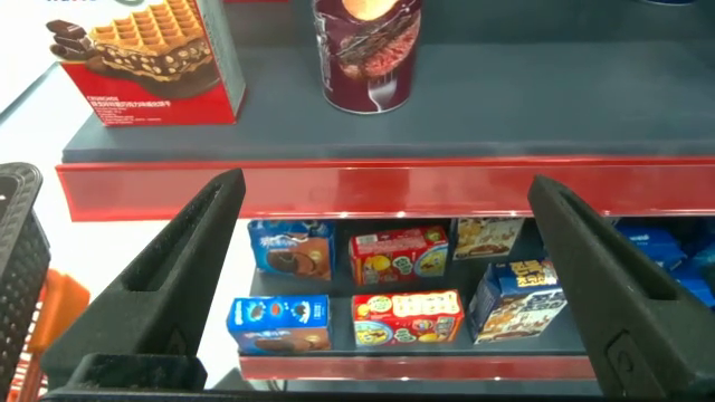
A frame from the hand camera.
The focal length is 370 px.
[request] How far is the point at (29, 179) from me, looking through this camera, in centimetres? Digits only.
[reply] 31.3
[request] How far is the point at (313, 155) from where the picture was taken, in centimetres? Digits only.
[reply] 23.6
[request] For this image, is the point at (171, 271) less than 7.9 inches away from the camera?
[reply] yes
